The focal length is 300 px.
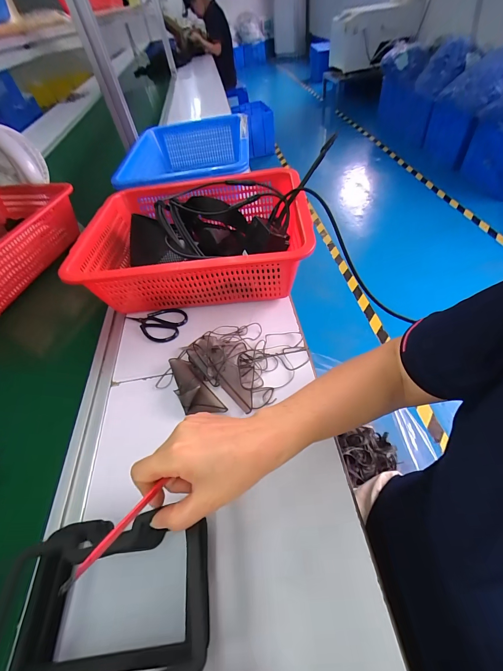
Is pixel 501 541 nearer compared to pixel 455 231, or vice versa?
pixel 501 541

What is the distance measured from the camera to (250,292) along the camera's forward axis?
0.494 meters

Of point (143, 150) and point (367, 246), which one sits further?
point (367, 246)

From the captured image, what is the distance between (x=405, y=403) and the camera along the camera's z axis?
34.1 cm

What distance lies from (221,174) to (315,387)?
1.664 ft

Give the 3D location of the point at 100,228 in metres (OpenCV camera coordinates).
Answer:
(-0.287, -0.204, 0.564)

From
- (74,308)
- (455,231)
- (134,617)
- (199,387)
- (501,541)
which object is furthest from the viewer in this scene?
(455,231)

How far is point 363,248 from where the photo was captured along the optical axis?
1.749m

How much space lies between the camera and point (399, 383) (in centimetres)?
32.8

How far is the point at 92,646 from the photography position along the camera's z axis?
26.7cm

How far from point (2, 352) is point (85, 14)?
759mm

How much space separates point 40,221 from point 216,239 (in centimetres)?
41.2

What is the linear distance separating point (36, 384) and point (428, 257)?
6.251ft

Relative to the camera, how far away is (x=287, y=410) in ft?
0.921

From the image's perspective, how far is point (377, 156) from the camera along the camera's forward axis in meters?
2.307

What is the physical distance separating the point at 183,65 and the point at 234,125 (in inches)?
61.13

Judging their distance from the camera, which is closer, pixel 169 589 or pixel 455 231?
pixel 169 589

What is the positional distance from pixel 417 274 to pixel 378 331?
0.551 metres

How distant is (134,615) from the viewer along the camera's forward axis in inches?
10.92

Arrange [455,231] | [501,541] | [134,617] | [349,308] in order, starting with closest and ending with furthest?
1. [501,541]
2. [134,617]
3. [349,308]
4. [455,231]

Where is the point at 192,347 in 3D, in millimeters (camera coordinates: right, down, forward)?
(-92, 18, 458)

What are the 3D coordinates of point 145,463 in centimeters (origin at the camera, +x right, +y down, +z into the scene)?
(-8.4, 10.2, 23.6)

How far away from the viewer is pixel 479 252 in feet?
5.308
